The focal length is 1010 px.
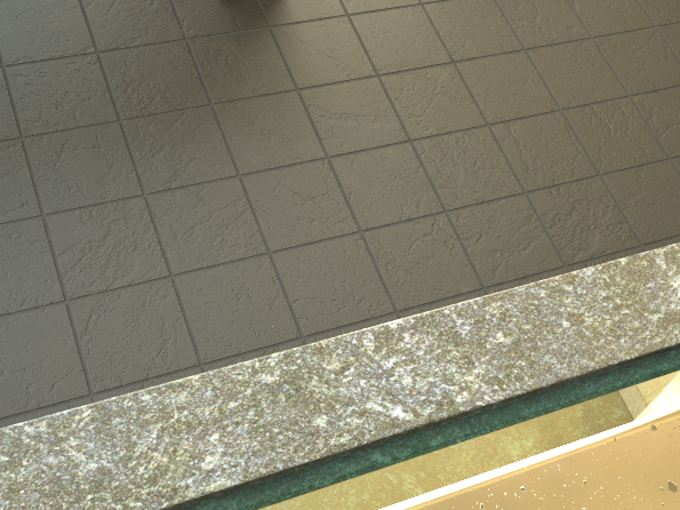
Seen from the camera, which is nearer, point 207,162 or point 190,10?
point 207,162

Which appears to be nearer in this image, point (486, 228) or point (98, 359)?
point (98, 359)

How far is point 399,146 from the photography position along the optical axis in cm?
175

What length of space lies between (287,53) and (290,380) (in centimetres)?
69

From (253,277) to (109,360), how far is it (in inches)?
9.8

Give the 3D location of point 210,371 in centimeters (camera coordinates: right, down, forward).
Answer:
(-17, 16, 138)

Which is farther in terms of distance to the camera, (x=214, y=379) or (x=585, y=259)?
(x=585, y=259)

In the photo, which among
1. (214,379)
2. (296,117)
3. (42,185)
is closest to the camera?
(214,379)

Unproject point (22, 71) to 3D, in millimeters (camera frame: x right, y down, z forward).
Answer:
(-527, -305, 1712)

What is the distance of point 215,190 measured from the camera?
1642 millimetres

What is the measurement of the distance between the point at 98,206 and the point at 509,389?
688 mm

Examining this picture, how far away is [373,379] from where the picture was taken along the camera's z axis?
141 centimetres

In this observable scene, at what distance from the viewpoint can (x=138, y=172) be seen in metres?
1.64

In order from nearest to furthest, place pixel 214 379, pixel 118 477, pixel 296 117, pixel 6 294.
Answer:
pixel 118 477 < pixel 214 379 < pixel 6 294 < pixel 296 117

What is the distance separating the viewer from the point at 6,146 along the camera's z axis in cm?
163

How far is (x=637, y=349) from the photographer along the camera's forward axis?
4.93ft

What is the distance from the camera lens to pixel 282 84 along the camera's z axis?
178cm

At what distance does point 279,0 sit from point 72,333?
77cm

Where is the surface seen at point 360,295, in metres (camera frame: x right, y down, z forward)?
(0.03, 0.06, 1.58)

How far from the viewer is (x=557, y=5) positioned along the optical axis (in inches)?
79.1

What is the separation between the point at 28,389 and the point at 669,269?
0.98m

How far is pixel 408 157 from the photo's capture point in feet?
5.70

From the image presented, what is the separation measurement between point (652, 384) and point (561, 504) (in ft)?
3.22
